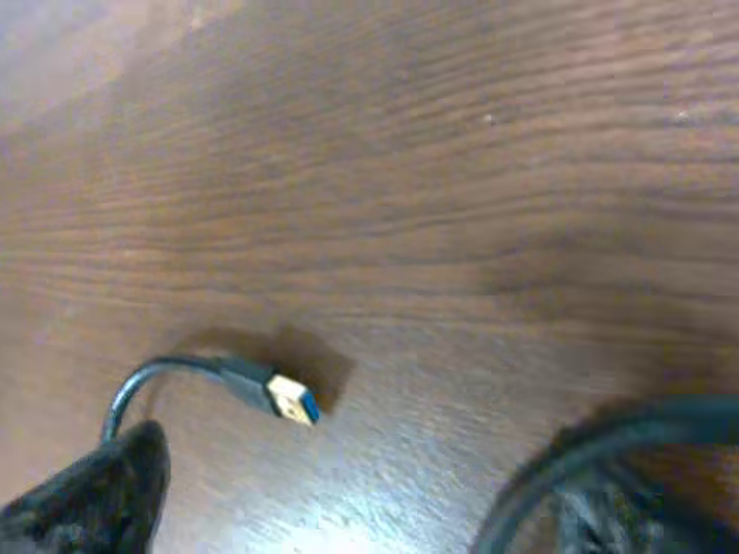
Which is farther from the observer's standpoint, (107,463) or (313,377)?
(313,377)

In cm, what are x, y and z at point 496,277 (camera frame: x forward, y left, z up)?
(11.2, -2.8, 0.0)

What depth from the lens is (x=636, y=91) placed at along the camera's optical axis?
9.6cm

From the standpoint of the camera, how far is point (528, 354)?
4.18 inches

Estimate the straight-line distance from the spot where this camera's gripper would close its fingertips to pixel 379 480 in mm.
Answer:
37

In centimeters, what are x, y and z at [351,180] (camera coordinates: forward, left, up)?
(13.8, 0.5, 2.7)

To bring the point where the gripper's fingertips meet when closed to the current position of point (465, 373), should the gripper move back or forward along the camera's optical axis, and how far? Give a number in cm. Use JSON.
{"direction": "forward", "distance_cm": 2.0}

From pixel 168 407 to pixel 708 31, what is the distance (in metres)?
0.192

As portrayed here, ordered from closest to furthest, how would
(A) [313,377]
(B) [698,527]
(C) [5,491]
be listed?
(B) [698,527] < (A) [313,377] < (C) [5,491]

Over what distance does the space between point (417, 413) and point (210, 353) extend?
0.084 m

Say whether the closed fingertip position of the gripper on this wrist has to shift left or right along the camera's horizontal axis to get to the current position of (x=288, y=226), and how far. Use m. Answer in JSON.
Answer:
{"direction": "left", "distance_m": 0.023}

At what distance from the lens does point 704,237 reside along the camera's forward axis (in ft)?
0.290

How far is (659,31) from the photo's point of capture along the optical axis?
9.4cm

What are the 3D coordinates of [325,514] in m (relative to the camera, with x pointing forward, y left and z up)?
(0.137, 0.012, -0.066)

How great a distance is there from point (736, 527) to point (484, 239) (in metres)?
0.069

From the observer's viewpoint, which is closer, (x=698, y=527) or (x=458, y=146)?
(x=698, y=527)

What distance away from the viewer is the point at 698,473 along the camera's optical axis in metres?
0.087

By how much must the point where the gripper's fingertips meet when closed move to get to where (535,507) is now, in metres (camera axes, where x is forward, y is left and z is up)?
(0.008, -0.035, -0.013)

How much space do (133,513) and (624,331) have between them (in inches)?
3.63

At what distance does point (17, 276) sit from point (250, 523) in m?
0.230

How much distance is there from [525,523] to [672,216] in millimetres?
68

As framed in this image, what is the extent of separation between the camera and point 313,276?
14.5 centimetres

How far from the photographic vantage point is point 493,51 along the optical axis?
115 millimetres

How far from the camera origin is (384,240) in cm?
13.1

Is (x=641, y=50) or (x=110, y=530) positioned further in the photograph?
(x=641, y=50)

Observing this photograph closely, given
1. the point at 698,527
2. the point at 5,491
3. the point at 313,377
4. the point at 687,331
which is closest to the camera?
the point at 698,527

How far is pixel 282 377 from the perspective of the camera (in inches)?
5.42
